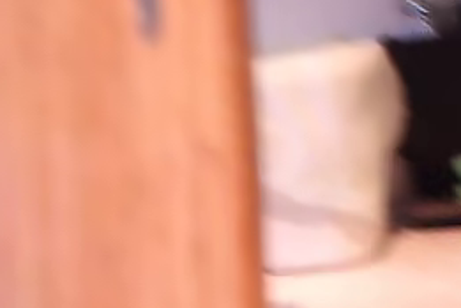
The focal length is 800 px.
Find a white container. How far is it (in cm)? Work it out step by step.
Pixel: (331, 100)
Edge pixels: (327, 47), (339, 266)
Size in pixels = √((339 − 327)² + (266 − 47)²) = 219 px
Physical size ≈ 17.7 cm
Distance = focal length × physical size / size in pixels = 800 × 17.7 / 219 = 64.7 cm
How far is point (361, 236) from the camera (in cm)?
66.1
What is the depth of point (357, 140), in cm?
63.6
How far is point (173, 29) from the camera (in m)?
0.394
